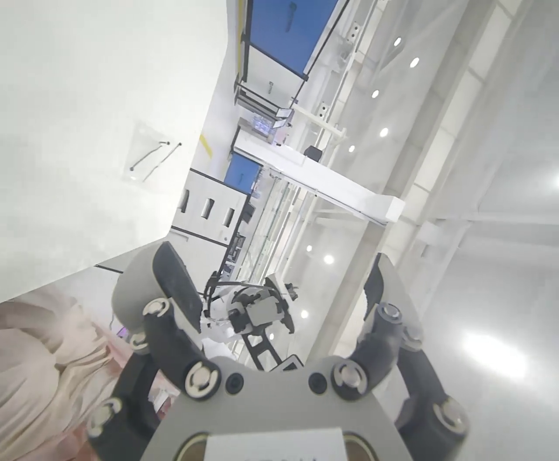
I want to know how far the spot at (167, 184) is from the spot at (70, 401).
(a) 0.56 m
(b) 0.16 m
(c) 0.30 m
a

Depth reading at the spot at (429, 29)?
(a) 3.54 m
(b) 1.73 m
a

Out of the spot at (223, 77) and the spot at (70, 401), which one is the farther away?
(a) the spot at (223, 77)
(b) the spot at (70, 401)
a

